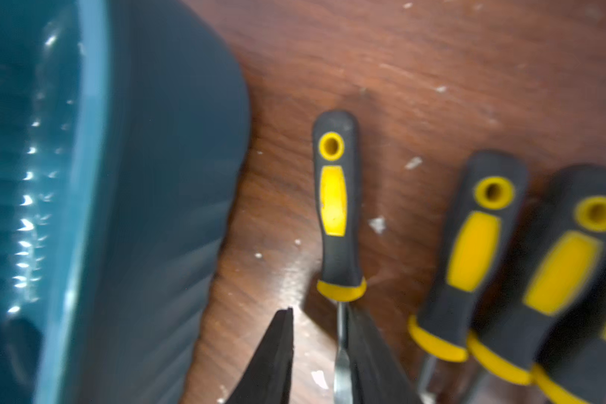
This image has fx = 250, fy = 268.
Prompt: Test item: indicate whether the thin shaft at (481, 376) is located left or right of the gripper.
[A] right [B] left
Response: A

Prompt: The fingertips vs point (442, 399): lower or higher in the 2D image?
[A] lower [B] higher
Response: B

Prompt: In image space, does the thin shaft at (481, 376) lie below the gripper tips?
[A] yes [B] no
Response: A

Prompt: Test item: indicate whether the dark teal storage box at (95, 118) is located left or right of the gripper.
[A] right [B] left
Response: B

